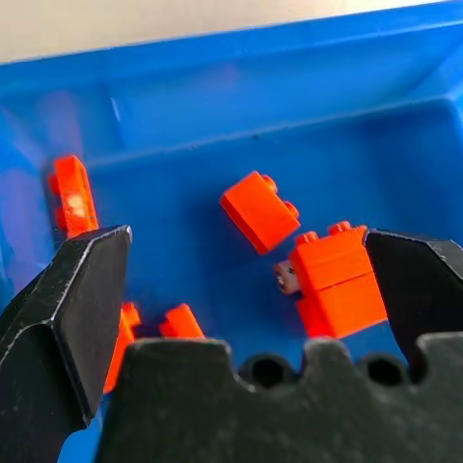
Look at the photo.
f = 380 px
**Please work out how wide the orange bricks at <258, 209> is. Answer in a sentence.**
I'd put it at 2.2 cm.

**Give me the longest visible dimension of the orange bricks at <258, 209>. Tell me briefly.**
Roughly 3.0 cm.

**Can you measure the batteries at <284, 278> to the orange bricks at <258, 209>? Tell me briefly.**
Somewhere around 3.1 cm.

